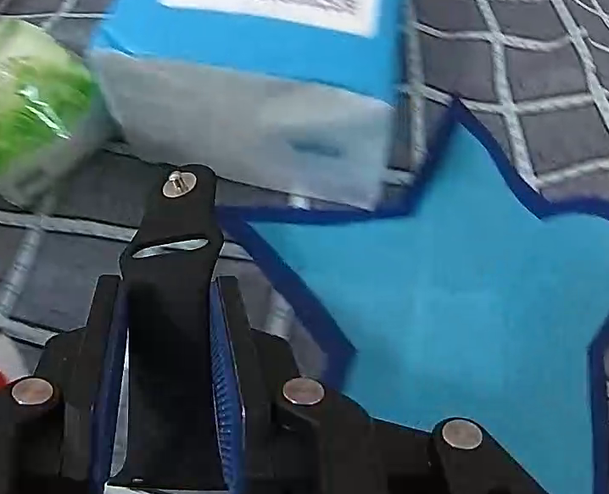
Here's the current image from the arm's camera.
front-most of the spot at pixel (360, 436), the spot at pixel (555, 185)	spot at pixel (360, 436)
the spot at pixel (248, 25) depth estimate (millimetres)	134
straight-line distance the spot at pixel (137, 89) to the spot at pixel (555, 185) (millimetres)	148
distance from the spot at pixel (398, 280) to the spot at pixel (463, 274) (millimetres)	22
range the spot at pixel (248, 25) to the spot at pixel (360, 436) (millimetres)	110
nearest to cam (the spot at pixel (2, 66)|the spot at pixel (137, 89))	spot at pixel (137, 89)
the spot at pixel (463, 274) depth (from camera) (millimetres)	160
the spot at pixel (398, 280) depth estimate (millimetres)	159
